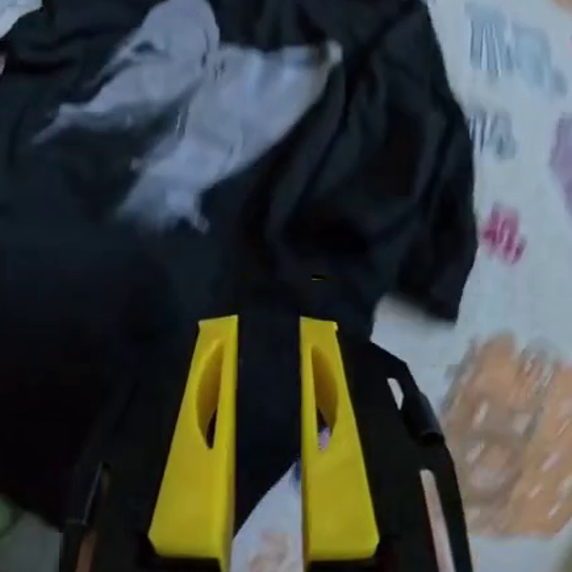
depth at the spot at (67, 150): 308 mm
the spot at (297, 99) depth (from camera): 324 mm
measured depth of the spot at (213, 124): 314 mm
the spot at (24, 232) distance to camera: 287 mm
